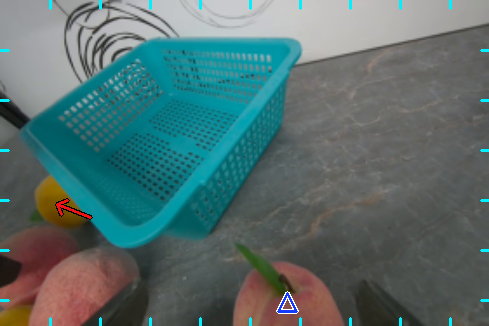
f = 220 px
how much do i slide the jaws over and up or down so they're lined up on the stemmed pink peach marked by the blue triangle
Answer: 21 millimeters right and 55 millimeters down, roughly.
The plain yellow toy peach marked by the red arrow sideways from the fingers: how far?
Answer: Should be 246 millimeters left.
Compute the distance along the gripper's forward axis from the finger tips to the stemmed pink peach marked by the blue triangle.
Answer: Around 17 millimeters forward.
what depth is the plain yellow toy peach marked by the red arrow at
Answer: That's 275 millimeters.
